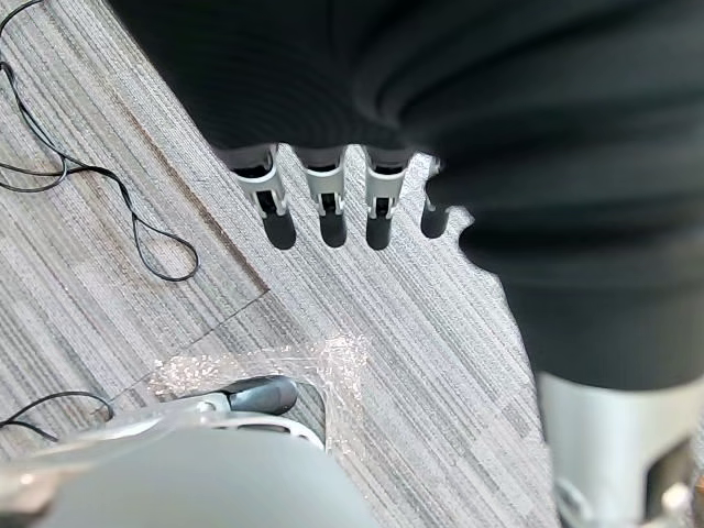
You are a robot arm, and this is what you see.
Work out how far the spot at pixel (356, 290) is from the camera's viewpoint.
58.2 centimetres.
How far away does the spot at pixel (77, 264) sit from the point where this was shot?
52.5 centimetres.
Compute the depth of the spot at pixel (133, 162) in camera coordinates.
54.9 centimetres.
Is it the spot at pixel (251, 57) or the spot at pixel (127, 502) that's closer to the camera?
The spot at pixel (251, 57).
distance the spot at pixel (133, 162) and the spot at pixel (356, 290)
42.6 centimetres.
